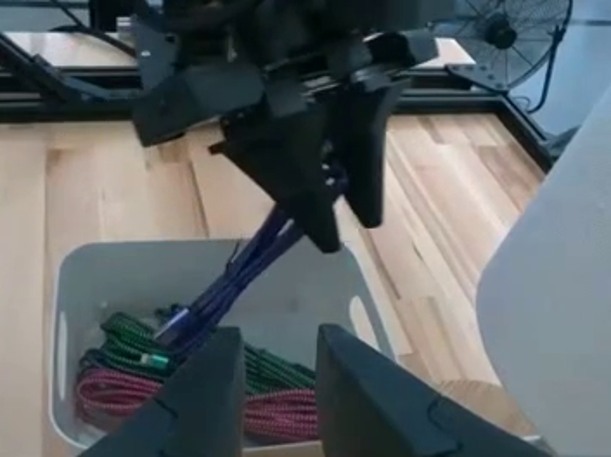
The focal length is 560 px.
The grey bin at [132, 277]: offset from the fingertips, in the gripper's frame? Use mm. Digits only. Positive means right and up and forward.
(-76, -92, 250)

